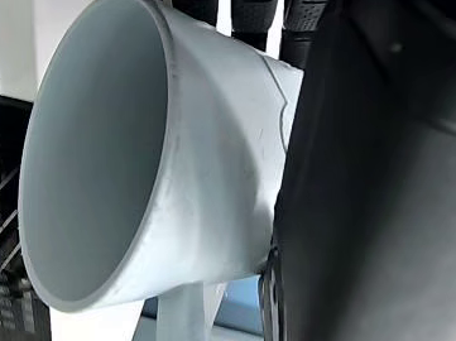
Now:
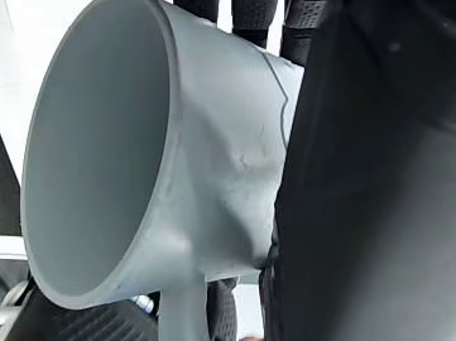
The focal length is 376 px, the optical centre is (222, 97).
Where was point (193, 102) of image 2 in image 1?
moved
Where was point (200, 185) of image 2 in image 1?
moved
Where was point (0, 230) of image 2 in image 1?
out of view
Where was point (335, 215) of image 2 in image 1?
on the gripper
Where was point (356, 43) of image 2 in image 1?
on the gripper
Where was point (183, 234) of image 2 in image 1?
moved
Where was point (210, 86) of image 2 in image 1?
moved
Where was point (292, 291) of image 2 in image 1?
on the gripper
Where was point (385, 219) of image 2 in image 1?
on the gripper
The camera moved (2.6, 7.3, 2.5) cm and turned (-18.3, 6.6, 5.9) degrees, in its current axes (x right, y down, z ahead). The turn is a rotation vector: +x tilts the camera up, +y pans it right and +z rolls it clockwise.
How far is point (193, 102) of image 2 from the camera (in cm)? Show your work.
In image 1: it moved, so can't triangulate
Estimated depth ≈ 7.3 cm
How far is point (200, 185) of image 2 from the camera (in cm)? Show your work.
In image 1: it moved, so can't triangulate
Estimated depth ≈ 7.4 cm
